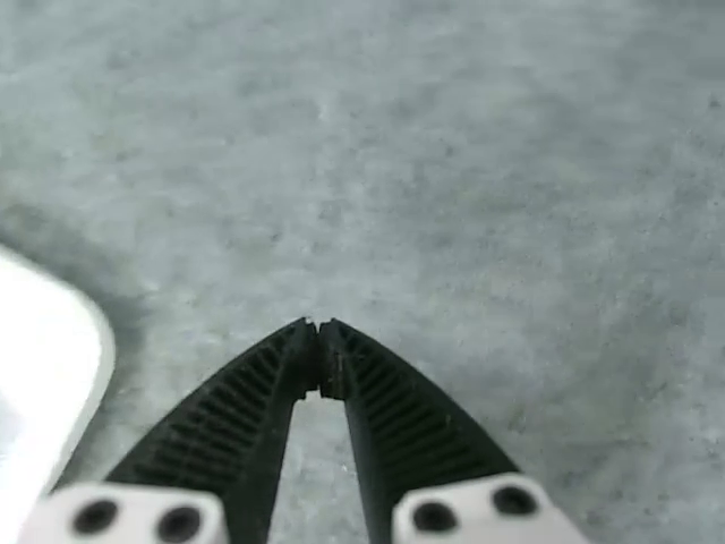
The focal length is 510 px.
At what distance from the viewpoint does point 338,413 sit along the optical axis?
0.553 feet

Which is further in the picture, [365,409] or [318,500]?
[318,500]

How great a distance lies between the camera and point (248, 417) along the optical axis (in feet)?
0.322

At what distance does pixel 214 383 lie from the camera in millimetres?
105

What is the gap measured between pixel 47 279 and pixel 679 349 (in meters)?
0.197

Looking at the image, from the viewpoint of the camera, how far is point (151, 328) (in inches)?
6.34

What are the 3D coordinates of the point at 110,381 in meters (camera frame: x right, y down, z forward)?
(-0.077, 0.036, 0.163)

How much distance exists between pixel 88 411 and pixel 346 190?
10.7 centimetres

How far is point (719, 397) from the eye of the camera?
0.170m

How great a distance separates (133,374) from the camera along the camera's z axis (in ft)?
0.538

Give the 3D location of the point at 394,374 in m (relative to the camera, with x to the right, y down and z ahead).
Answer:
(0.008, 0.023, 0.110)

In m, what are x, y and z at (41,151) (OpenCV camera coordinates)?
(-0.089, -0.033, 0.147)

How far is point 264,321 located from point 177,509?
9.0 cm

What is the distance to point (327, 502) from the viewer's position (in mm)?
173

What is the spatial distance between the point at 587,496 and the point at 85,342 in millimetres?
169

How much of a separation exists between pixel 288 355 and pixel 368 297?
5.0 centimetres

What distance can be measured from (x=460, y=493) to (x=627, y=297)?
0.372 feet

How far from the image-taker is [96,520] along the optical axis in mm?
74

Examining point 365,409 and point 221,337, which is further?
point 221,337

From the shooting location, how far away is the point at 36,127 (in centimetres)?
14.5

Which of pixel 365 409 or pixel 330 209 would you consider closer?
pixel 365 409
